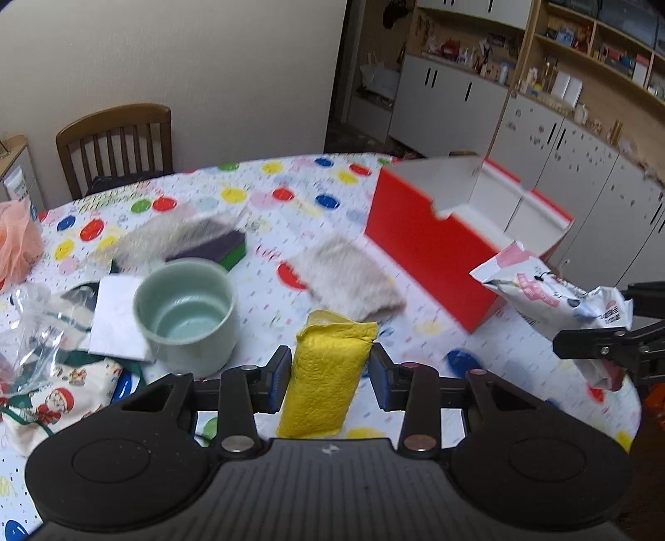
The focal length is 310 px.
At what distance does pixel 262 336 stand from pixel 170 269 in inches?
4.42

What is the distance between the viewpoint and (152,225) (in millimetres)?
347

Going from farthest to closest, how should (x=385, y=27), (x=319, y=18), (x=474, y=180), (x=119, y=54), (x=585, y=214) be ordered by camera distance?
(x=385, y=27), (x=585, y=214), (x=319, y=18), (x=119, y=54), (x=474, y=180)

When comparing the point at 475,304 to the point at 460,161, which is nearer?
the point at 475,304

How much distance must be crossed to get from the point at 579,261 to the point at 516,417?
210.9 centimetres

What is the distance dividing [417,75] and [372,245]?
2.390 metres

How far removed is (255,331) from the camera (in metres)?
0.307

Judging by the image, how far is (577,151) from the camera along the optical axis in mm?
1299

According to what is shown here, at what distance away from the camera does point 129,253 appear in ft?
1.037

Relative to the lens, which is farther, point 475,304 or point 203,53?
point 203,53

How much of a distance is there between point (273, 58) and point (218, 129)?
1.199 feet

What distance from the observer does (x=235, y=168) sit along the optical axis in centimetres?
54.6

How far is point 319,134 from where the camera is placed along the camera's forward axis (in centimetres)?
138.3

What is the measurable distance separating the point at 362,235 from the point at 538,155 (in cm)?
182.5

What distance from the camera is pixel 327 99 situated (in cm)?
126.3

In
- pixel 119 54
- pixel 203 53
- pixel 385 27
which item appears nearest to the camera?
pixel 119 54

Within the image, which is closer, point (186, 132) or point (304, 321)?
point (304, 321)

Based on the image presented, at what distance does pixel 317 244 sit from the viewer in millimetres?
420

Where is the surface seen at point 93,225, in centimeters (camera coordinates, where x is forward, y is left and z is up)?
(38.1, 37.1, 8.1)

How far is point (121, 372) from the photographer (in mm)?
234

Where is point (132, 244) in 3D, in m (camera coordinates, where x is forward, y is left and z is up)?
(0.319, 0.237, 0.040)

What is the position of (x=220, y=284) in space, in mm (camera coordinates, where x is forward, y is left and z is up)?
(259, 95, -6)

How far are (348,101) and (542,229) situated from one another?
299.3 cm
